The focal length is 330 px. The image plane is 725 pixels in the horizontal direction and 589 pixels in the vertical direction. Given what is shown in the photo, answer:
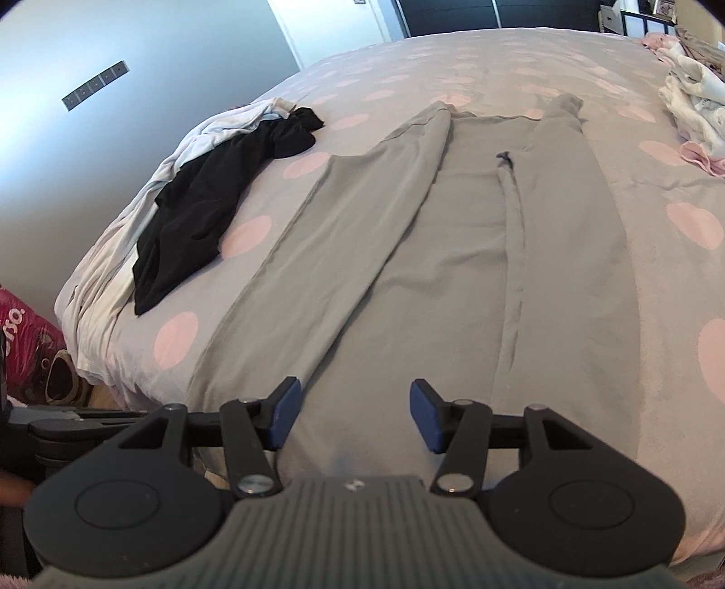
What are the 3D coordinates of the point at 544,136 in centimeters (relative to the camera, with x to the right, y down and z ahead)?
(21.3, -19.1, 30.7)

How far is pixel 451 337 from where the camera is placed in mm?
217

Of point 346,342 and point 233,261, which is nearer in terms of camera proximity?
point 346,342

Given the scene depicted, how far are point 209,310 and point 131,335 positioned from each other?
0.455 ft

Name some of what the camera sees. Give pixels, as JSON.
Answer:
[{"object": "white sheet", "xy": [135, 200]}, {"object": "pink bag", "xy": [21, 344]}]

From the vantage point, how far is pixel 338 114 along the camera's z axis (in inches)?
23.32

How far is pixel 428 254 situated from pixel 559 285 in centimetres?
10.8

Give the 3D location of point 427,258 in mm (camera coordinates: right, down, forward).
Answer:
(57, -36, 268)

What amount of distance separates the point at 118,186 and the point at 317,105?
1.347 metres

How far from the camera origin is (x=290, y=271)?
30.9cm

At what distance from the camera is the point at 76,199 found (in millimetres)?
1177

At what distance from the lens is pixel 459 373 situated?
19.9 centimetres

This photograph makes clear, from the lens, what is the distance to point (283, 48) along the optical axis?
2218mm

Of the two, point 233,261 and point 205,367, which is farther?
point 233,261

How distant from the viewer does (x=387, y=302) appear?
0.830ft

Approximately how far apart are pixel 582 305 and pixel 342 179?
30.6 centimetres

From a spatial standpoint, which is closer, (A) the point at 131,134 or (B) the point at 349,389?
(B) the point at 349,389

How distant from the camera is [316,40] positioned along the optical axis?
7.223 ft
